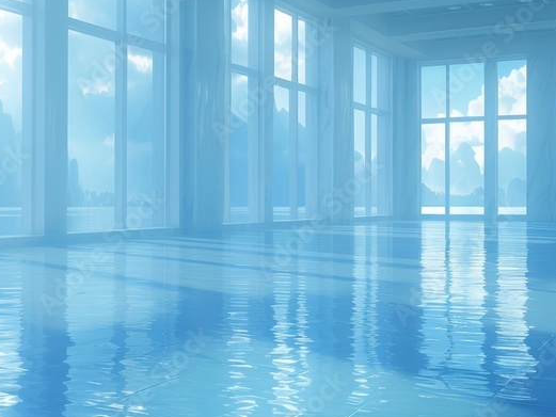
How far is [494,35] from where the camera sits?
34233 millimetres

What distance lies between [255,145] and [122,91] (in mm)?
6716

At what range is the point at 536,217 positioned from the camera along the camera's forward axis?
3540 cm

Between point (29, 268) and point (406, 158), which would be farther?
point (406, 158)

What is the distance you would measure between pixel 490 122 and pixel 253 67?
48.6 feet

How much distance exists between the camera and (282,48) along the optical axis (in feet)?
89.9

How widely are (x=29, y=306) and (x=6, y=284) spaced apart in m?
2.05

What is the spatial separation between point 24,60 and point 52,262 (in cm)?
574

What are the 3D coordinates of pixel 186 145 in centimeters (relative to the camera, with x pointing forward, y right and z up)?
(2116, -225, 154)

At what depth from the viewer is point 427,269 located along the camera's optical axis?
11818 millimetres

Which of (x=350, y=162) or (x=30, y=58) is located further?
(x=350, y=162)

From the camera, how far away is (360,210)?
3468 centimetres

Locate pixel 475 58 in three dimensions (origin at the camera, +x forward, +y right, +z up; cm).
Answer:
(3677, 814, 625)

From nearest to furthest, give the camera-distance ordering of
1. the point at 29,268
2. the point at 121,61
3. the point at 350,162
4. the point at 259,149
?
the point at 29,268 → the point at 121,61 → the point at 259,149 → the point at 350,162

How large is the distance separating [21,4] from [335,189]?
51.6 feet

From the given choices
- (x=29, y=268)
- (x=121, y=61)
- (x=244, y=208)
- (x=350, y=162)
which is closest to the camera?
(x=29, y=268)

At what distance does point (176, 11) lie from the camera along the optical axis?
21.1 meters

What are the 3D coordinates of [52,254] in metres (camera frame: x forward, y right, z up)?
(13.90, -3.66, -0.75)

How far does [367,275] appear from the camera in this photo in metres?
10.8

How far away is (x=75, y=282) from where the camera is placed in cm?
946

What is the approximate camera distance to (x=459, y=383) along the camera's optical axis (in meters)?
4.50

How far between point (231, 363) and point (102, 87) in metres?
15.0
